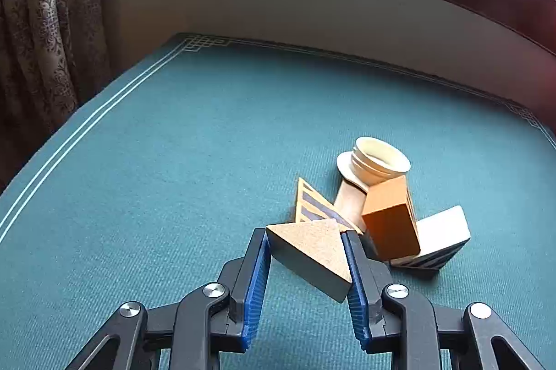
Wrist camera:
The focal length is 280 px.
The orange block at (388, 214) is approximately 32 millimetres in width.
